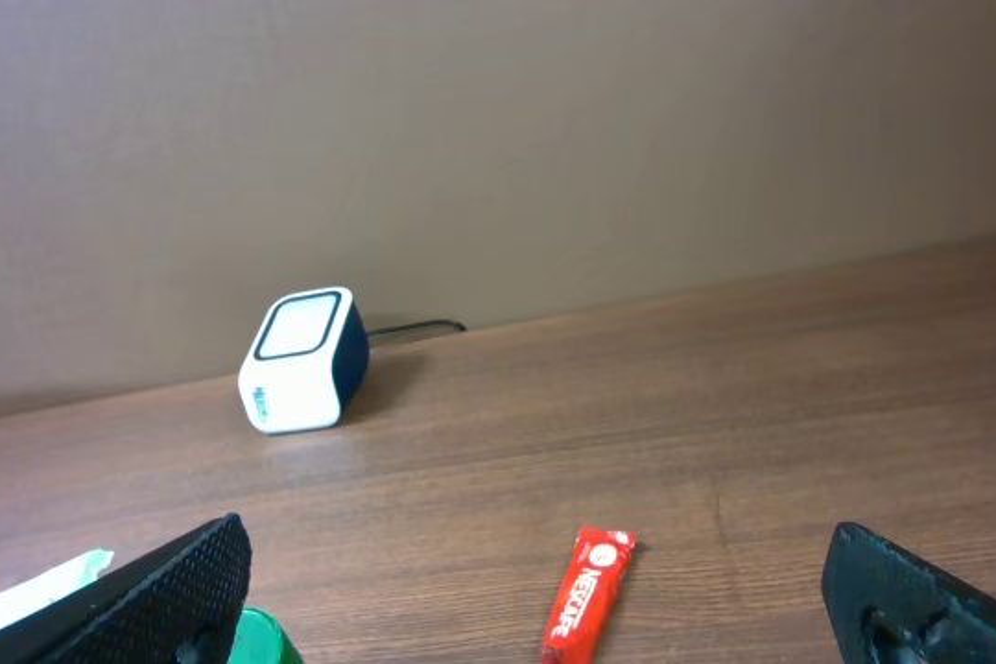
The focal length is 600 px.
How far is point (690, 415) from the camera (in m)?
0.43
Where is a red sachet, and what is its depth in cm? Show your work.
Pixel: (602, 556)
Edges: (560, 588), (610, 607)
Apparent size = sqrt((610 - 560)^2 + (607 - 588)^2) = 53 px
Physical size ≈ 2.6 cm
Depth = focal length * physical size / apparent size = 600 * 2.6 / 53 = 29.4 cm
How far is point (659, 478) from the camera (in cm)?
37.9
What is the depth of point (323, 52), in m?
0.53
